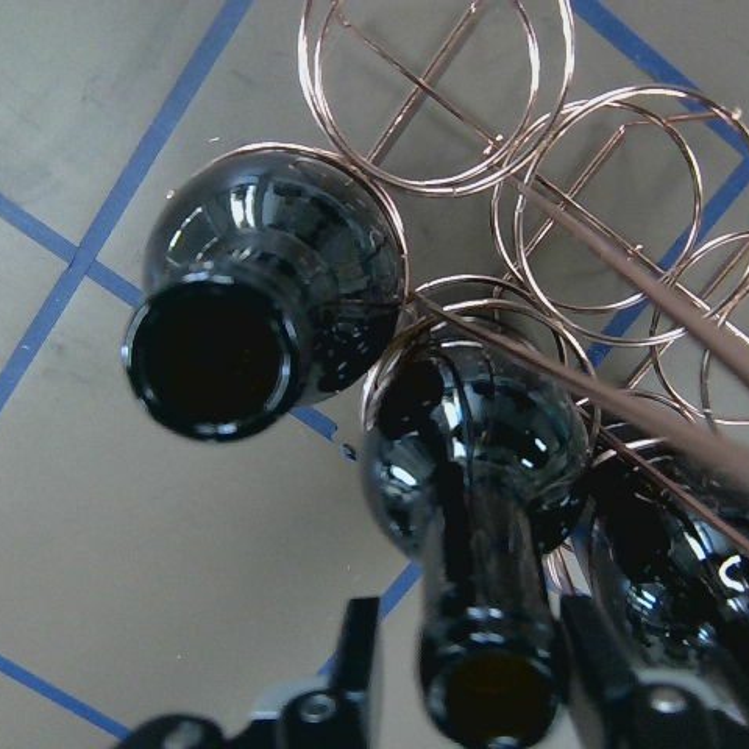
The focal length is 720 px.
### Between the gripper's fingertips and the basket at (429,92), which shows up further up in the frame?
The basket at (429,92).

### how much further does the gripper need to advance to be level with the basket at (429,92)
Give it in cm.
About 19.1 cm.

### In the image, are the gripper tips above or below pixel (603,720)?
Above.

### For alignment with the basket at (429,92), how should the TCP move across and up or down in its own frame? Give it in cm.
Left: 0.7 cm and up: 17.3 cm.

